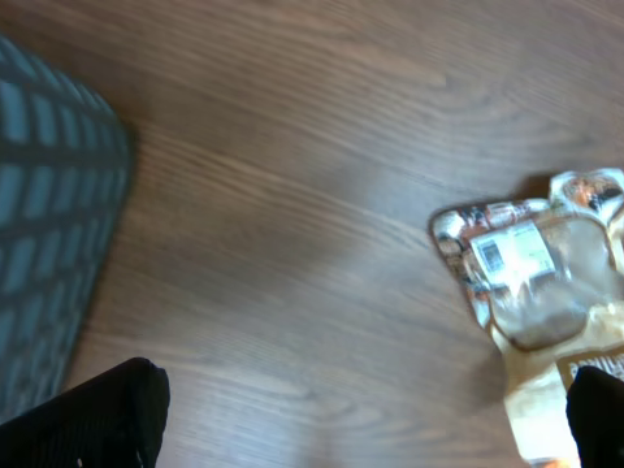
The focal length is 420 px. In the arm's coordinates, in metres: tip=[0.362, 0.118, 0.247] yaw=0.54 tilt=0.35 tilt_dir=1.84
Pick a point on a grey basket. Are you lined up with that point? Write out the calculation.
Grey basket: at (38, 137)
Where the gripper would land: (334, 238)
Offset right in the picture ≈ -0.135 m
Offset up in the picture ≈ 0.065 m
Picture right, in the arm's axes = (cos(yaw), sin(yaw)) = (cos(0.54), sin(0.54)) = (0.858, 0.514)
Picture up, in the arm's axes = (-sin(yaw), cos(yaw)) = (-0.514, 0.858)
Move = offset right × picture right + offset up × picture up = -0.135 × (0.858, 0.514) + 0.065 × (-0.514, 0.858) = (-0.149, -0.014) m
Goal = tip + move = (0.362, 0.118) + (-0.149, -0.014) = (0.213, 0.104) m
Length of the move = √((-0.149)² + (-0.014)²) = 0.150 m
Lined up (within 0.02 m)? 0.150 ≥ 0.02, so no
